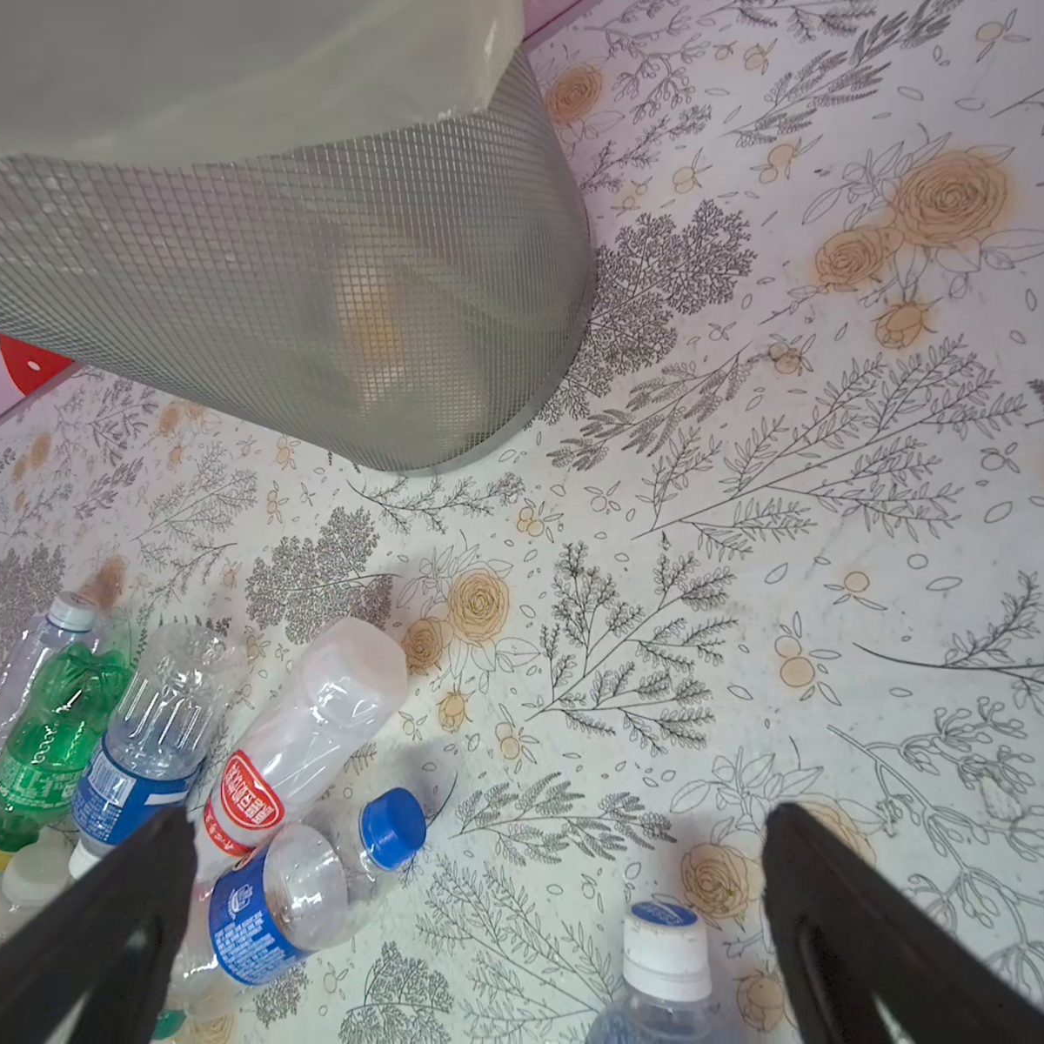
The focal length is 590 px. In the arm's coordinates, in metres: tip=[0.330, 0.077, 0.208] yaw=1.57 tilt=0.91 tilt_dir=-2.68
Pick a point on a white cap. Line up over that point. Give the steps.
White cap: pixel (665, 944)
Going straight down, the gripper lands at: (693, 759)
Gap right in the picture ~ -0.009 m
Gap up in the picture ~ -0.056 m
Picture right, in the arm's axes = (cos(yaw), sin(yaw)) = (cos(1.57), sin(1.57)) = (0.001, 1.000)
Picture up, in the arm's axes = (-sin(yaw), cos(yaw)) = (-1.000, 0.001)
Move = gap right * picture right + gap up * picture up = -0.009 * (0.001, 1.000) + (-0.056) * (-1.000, 0.001) = (0.056, -0.009) m
Target = tip + move = (0.330, 0.077) + (0.056, -0.009) = (0.386, 0.068) m
Distance to move = sqrt(0.056**2 + (-0.009)**2) = 0.057 m
Lined up before the move (within 0.02 m)? 0.057 >= 0.02, so no
